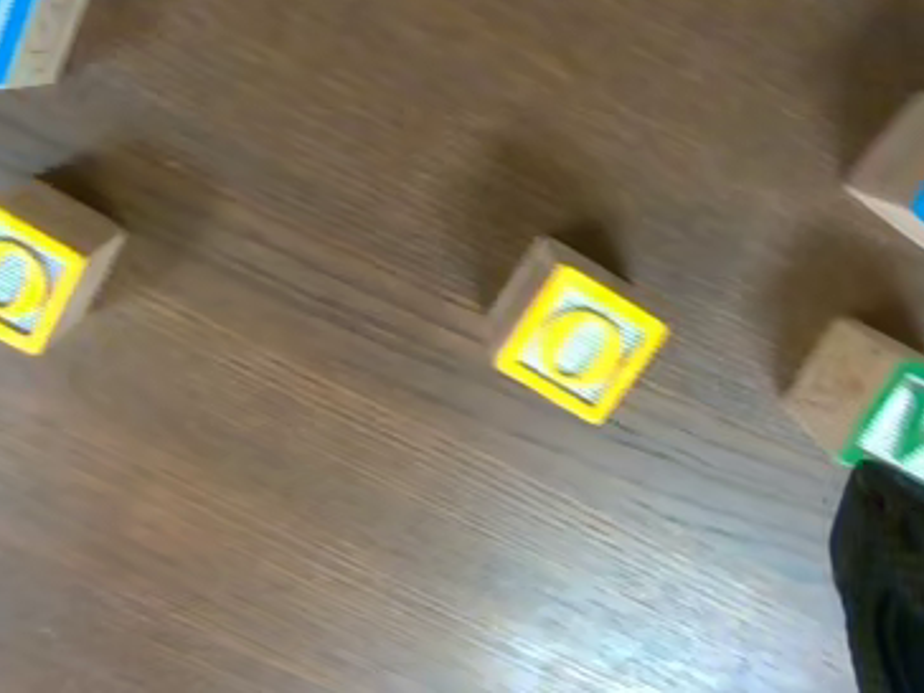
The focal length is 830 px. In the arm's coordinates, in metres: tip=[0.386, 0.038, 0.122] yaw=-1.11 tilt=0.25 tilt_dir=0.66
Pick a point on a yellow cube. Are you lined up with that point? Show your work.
Yellow cube: at (29, 257)
Where the gripper would land: (399, 261)
Error right in the image ≈ -0.087 m
Error up in the image ≈ 0.006 m
Image right, in the arm's axes = (cos(yaw), sin(yaw)) = (cos(-1.11), sin(-1.11)) = (0.445, -0.896)
Image up, in the arm's axes = (-sin(yaw), cos(yaw)) = (0.896, 0.445)
Move = error right · image right + error up · image up = -0.087 · (0.445, -0.896) + 0.006 · (0.896, 0.445) = (-0.033, 0.081) m
Target = tip + move = (0.386, 0.038) + (-0.033, 0.081) = (0.353, 0.119) m
Distance to move = √((-0.033)² + 0.081²) = 0.087 m
Lined up (within 0.02 m)? 0.087 ≥ 0.02, so no
